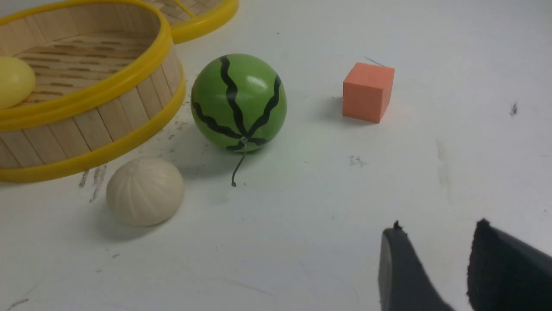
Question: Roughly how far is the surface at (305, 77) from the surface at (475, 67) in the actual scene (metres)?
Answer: 0.164 m

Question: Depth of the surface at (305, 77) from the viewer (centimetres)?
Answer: 39.7 cm

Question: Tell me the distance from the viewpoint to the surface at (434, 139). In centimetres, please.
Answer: 31.2 cm

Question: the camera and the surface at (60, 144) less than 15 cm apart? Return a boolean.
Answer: False

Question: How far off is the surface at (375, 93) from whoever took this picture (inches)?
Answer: 12.4 in

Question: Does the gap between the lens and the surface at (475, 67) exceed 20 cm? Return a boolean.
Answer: True

